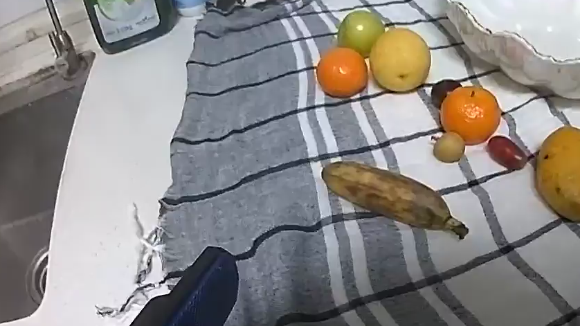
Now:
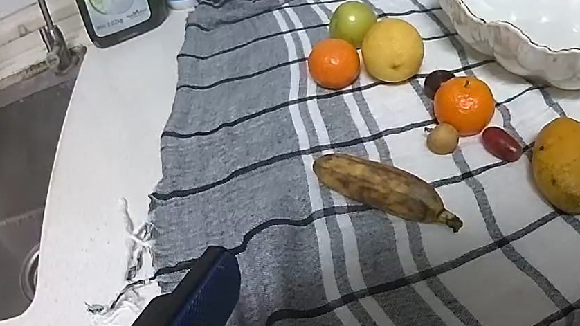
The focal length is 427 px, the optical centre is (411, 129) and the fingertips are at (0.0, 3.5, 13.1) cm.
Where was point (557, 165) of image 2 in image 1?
[561, 173]
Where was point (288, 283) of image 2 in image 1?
[297, 288]
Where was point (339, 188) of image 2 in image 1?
[347, 195]
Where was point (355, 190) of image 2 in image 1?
[363, 198]
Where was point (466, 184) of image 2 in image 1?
[472, 192]
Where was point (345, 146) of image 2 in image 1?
[353, 154]
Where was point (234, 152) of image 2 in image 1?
[244, 159]
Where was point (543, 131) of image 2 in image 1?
[548, 140]
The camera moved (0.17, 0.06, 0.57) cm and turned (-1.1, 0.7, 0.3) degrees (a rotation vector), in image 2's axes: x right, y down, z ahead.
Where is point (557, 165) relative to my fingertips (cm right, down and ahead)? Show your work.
Same point in image 1: (561, 173)
Lens distortion: small
Corrected for the turn = (561, 173) rotated by (1.1, -0.7, -0.3) degrees = (555, 164)
Disparity in x = 555 - 557 = -2 px, too small to triangulate
Depth by eye ~ 27.5 cm
Right of the camera ~ 9.8 cm
Down from the camera ~ 2.4 cm
Offset = (right, down, depth) - fingertips = (9.8, 2.4, 27.5) - (0.0, 3.5, 13.1) = (9.8, -1.1, 14.4) cm
Between the fingers? no
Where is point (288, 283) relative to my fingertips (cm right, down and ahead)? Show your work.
Same point in image 1: (297, 288)
Lens distortion: too large to triangulate
Depth by eye ~ 22.8 cm
Right of the camera ~ -7.1 cm
Down from the camera ~ 8.9 cm
Offset = (right, down, depth) - fingertips = (-7.1, 8.9, 22.8) - (0.0, 3.5, 13.1) = (-7.1, 5.4, 9.7) cm
Between the fingers? no
